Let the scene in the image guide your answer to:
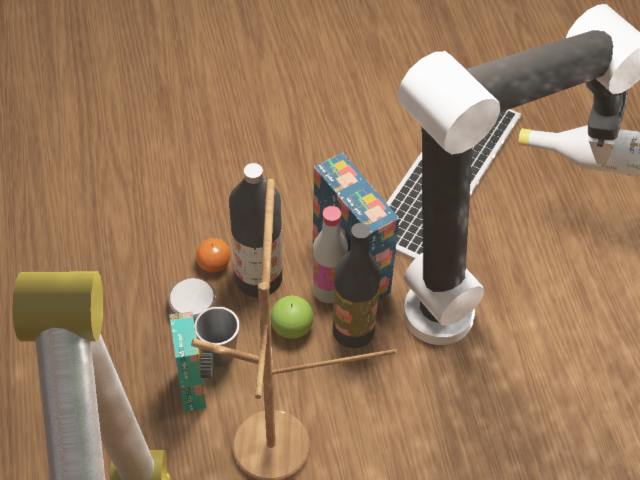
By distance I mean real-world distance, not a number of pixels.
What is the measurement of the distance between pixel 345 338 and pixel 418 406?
0.174 meters

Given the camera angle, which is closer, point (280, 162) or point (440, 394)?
point (440, 394)

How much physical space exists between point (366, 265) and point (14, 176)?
2.621 ft

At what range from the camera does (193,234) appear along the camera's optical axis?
2150mm

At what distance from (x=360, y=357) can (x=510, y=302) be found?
1.711 ft

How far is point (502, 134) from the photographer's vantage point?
2291 millimetres

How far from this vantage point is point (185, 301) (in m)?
2.020

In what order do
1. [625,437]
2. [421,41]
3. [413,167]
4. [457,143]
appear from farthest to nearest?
[421,41] > [413,167] > [625,437] > [457,143]

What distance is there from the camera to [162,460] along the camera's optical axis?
173.4 centimetres

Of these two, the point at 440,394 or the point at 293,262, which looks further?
the point at 293,262

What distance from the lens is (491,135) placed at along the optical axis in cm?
228.9

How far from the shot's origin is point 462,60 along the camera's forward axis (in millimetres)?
2432

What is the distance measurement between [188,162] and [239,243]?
1.201ft

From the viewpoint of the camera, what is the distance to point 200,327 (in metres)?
1.946

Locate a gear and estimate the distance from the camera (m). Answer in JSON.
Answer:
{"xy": [206, 366], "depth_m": 1.656}

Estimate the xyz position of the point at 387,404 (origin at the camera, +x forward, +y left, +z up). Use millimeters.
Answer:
(1944, -116, -283)

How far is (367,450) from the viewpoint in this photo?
1.893m

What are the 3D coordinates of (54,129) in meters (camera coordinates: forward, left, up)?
(2.300, 0.540, 0.225)
